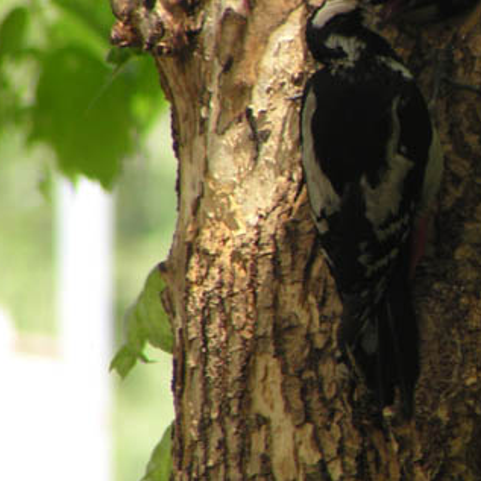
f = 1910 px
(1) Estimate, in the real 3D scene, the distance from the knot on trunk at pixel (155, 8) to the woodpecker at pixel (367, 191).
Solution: 6.6 inches
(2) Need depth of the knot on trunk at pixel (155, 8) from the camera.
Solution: 41.5 inches
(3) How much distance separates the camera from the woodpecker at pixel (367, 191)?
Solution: 39.4 inches
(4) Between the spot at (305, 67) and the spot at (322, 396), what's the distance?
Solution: 7.1 inches
